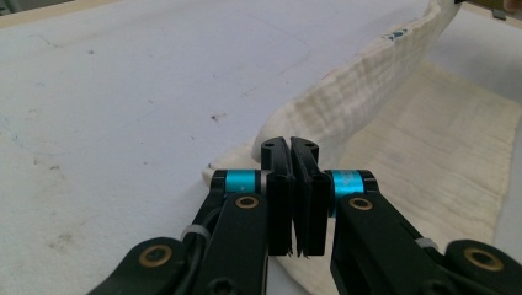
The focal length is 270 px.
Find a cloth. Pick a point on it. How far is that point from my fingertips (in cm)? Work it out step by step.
Where the fingertips would meet: at (283, 165), depth ≈ 11.4 cm
Cloth: at (433, 144), depth ≈ 23.1 cm
Ahead = object depth − fingertip depth = 23.1 − 11.4 = 11.7 cm
Right of the fingertips ≈ 14.1 cm
Down from the fingertips ≈ -1.0 cm
Straight-line distance = √(ahead² + right² + down²) = √(11.7² + 14.1² + (-1.0)²) = 18.3 cm
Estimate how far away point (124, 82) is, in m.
0.240
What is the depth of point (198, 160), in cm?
19.4
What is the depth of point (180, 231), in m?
0.158
